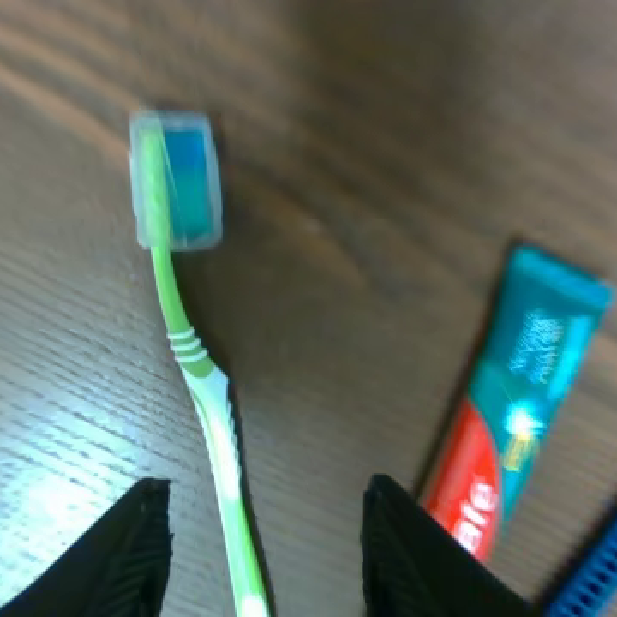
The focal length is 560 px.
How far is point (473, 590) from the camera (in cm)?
5.9
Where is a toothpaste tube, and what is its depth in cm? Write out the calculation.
Position in the image: (554, 299)
Edges: (468, 385), (548, 423)
Span in the image = sqrt((548 - 468)^2 + (423 - 385)^2) = 89 px
Real span ≈ 2.5 cm
Distance = focal length * real span / span in the image = 560 * 2.5 / 89 = 15.7 cm
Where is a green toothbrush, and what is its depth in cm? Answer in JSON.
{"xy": [173, 182], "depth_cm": 14.8}
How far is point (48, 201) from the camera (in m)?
0.161
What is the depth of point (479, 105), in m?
0.170
